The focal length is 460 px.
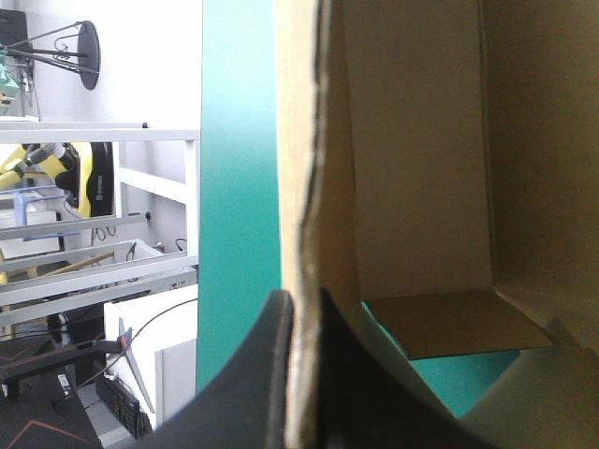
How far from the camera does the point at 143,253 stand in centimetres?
270.0

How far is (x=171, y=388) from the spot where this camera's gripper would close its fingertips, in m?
1.52

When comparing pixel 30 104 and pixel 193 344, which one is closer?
pixel 193 344

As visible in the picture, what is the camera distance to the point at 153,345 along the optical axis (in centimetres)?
145.5

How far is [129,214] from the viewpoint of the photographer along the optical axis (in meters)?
3.06

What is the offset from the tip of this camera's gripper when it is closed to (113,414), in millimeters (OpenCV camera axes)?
(-670, 752, 1595)

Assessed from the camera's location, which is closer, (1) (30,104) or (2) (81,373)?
(2) (81,373)

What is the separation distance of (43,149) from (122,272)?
6.198ft

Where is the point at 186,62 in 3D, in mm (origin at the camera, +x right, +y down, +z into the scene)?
(-572, -731, 2433)

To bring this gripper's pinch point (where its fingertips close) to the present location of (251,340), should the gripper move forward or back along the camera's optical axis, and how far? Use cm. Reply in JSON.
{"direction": "back", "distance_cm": 3.0}

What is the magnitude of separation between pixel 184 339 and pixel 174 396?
176mm

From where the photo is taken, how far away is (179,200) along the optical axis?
2.35 m

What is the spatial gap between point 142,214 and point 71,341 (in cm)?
99.9

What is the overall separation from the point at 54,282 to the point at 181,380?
0.67 m

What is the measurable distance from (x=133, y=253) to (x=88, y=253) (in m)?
0.54

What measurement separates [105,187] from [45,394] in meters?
2.17

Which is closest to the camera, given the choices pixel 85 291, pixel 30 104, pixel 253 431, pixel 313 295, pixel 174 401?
pixel 253 431

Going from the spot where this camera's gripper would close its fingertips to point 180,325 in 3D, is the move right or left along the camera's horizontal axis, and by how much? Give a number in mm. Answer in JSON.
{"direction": "left", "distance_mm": 398}

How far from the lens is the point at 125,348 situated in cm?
156.2

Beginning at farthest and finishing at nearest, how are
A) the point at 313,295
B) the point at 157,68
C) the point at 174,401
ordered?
the point at 157,68 → the point at 174,401 → the point at 313,295

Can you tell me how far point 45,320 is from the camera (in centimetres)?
216.6

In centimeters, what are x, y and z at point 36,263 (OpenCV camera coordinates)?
(-170.5, 40.7, 307.8)

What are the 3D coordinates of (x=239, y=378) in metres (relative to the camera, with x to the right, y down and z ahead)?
(-0.009, 0.029, 0.077)

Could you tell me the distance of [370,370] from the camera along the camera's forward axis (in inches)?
3.11

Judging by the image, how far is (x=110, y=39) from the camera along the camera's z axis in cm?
320.8

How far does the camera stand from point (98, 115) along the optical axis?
3513 millimetres

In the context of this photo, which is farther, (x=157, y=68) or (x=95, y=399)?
(x=157, y=68)
